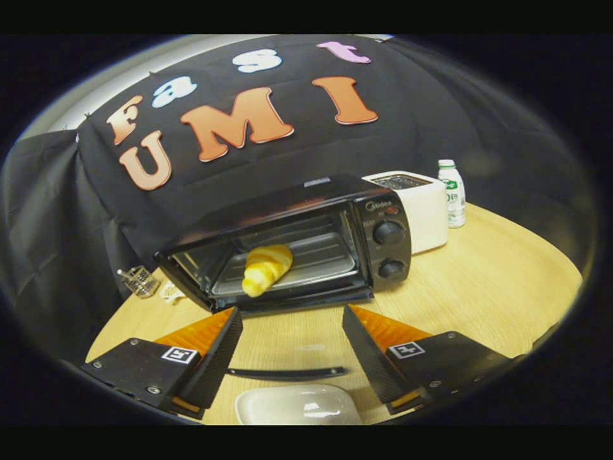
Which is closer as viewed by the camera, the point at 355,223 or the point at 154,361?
the point at 154,361

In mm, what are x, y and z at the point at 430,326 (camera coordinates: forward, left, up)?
(226, -179, -152)

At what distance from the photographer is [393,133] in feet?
2.312

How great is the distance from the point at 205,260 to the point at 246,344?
19.3 cm

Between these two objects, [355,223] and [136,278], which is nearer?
[355,223]

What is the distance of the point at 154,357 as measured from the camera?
2.11 inches

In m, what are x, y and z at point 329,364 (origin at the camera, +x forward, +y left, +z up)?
(0.219, -0.034, -0.200)

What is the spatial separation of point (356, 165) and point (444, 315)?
68.7 cm

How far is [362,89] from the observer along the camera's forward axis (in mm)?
613

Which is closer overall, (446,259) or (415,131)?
(446,259)

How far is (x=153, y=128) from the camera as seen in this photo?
632 mm

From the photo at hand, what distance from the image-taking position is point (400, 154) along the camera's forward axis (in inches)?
29.40

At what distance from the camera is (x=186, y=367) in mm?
54

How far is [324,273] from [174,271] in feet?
0.809

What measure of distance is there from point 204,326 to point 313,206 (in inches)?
7.65

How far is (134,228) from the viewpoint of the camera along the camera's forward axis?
0.874 m

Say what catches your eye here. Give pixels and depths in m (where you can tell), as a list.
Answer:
- small white bottle (451, 191): 0.387 m
- table (488, 287)
- metal tray (322, 255)
- small clear holder (138, 280)
- yellow croissant (266, 269): 0.311 m
- white pop-up toaster (421, 211): 0.331 m

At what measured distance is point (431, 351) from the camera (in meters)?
0.065
